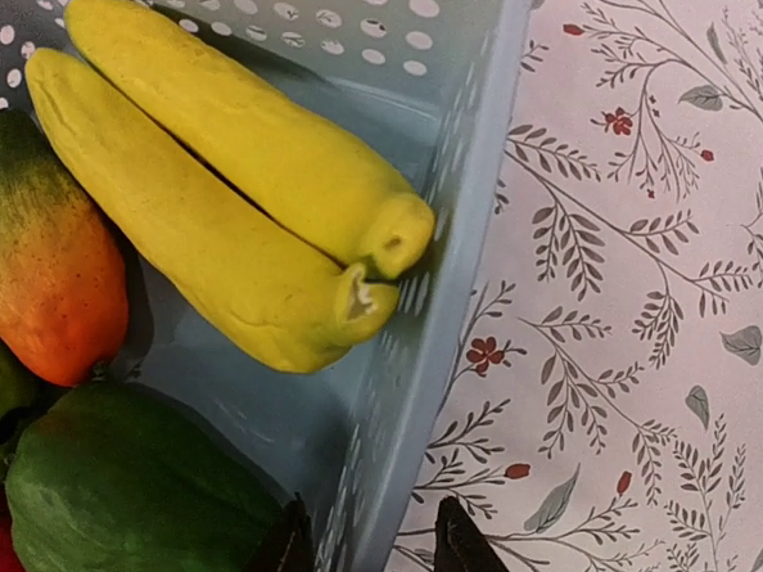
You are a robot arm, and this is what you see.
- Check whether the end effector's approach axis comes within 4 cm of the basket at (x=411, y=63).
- No.
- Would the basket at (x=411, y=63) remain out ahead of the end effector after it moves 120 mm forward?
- No.
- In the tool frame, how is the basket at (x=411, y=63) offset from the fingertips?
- Right by 1.3 cm, up by 9.9 cm, forward by 7.9 cm.
